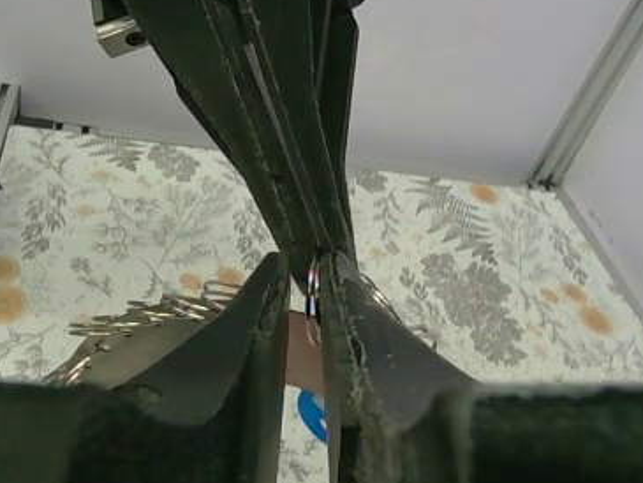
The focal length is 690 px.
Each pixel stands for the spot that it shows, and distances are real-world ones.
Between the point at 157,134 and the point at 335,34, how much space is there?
71.0 cm

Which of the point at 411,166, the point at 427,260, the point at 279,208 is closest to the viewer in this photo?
the point at 279,208

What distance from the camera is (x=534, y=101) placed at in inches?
36.50

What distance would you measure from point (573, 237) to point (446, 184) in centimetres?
17.5

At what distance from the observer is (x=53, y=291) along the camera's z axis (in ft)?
1.945

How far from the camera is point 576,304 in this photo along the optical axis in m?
0.790

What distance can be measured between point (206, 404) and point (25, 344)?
1.732ft

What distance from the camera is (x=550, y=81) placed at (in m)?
0.908

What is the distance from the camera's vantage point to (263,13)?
0.449ft

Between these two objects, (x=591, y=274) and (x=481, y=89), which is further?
(x=481, y=89)

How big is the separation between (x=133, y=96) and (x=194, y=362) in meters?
0.783

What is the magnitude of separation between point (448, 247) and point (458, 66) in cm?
24.2

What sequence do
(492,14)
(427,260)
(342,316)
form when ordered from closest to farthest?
1. (342,316)
2. (427,260)
3. (492,14)

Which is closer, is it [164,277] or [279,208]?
[279,208]

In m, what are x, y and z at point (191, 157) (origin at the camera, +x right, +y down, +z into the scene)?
(-0.149, -0.096, 0.781)

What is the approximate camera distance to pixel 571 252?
2.824 ft

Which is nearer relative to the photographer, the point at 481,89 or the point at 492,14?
the point at 492,14

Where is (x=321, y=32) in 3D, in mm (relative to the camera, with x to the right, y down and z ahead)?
(0, -51, 165)

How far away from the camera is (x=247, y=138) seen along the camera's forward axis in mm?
147

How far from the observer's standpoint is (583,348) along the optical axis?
29.17 inches

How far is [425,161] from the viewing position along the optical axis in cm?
96.9

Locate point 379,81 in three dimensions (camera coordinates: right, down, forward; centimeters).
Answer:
(7.4, -20.3, 86.6)

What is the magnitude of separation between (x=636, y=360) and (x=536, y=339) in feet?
0.393
